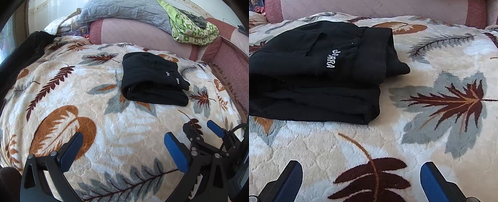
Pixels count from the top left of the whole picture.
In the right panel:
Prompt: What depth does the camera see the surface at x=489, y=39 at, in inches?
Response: Depth: 15 in.

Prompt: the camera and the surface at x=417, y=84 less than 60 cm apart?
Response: Yes.

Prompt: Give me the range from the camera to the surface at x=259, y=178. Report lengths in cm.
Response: 12 cm, roughly.

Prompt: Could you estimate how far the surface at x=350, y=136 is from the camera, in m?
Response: Somewhere near 0.17 m.

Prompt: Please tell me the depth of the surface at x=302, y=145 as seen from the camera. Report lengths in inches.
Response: Estimated at 6 in.

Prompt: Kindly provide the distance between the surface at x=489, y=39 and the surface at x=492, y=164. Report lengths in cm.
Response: I'd say 36 cm.

